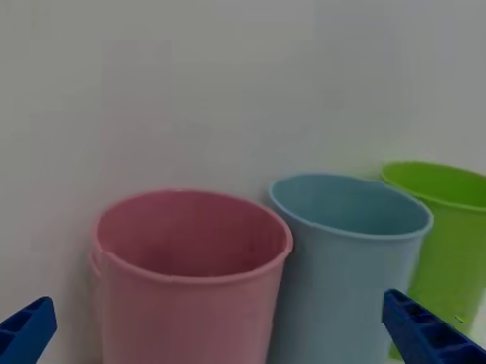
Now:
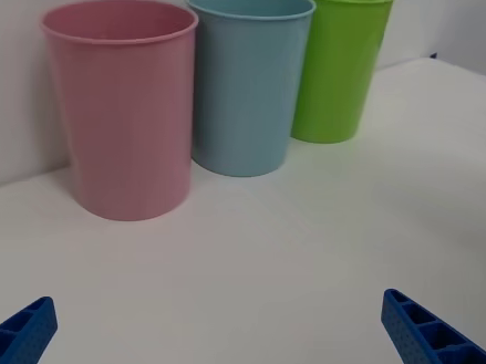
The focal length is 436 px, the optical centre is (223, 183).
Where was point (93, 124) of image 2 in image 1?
out of view
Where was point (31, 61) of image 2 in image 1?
[78, 255]
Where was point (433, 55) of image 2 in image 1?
out of view
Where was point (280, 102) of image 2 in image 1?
[381, 331]
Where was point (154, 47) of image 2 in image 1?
[239, 286]
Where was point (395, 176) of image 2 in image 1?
out of view
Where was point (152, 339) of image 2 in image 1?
out of view
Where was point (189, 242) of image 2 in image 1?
out of view
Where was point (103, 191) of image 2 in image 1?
out of view
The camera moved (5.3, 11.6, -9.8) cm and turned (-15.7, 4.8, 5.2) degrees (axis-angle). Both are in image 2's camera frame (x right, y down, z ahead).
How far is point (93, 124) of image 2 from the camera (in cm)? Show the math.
Match in image 1: out of view, so can't triangulate
Depth ≈ 45.5 cm
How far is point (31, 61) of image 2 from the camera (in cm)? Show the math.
Match in image 1: (78, 255)
Lens distortion: small
With the camera's turn undone = (78, 255) rotated by (15.7, -4.8, -5.2) degrees = (40, 150)
Parallax in y = 150 - 61 = 89 px
Pixels from centre = 150 - 183 = -33 px
Depth = (focal length · move down - pixels from centre · move ahead) / parallax = (436 · 11.6 - (-33) · (-9.8)) / 89 = (5057.6 - 323.4) / 89 = 4734.2 / 89 = 53.2 cm
